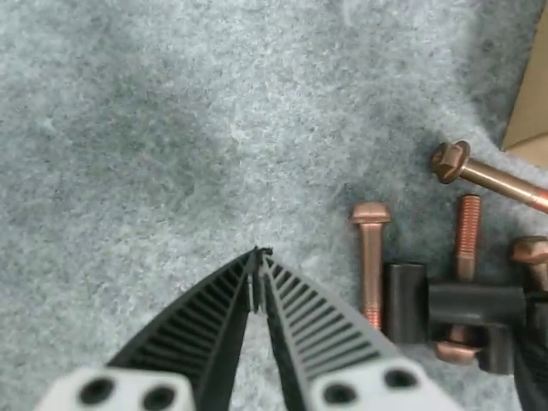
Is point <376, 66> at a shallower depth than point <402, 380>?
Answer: no
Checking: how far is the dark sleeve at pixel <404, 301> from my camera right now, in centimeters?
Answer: 16.7 centimetres
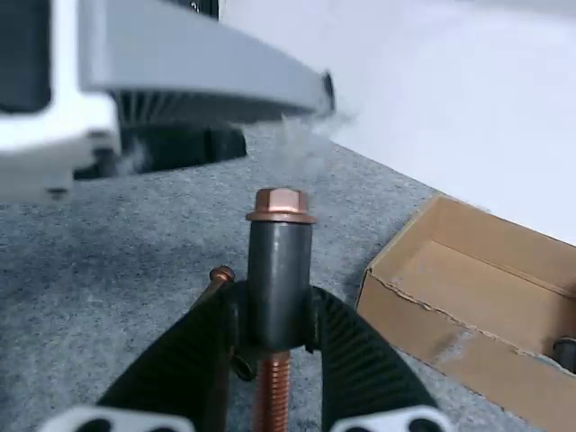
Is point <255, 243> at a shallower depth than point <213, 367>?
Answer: no
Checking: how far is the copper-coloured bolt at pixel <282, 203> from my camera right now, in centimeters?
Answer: 11.2 centimetres
